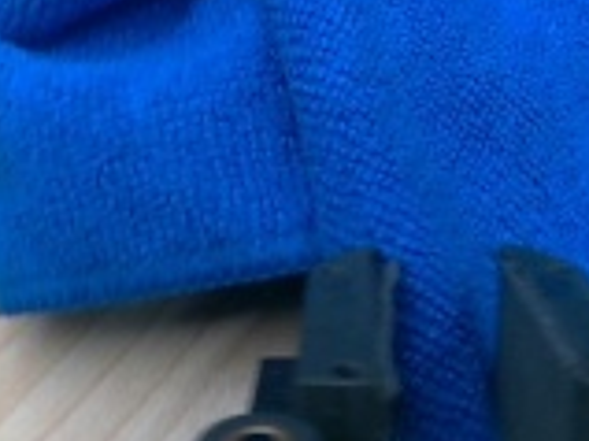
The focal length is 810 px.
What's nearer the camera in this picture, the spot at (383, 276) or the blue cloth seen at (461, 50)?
The spot at (383, 276).
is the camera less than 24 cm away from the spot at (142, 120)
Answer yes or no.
Yes.
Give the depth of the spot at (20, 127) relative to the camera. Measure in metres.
0.125 m.
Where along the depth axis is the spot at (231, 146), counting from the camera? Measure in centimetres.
10.2 cm.
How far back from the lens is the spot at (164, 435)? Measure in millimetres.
130 mm.
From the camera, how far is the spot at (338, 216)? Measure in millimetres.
97 mm.
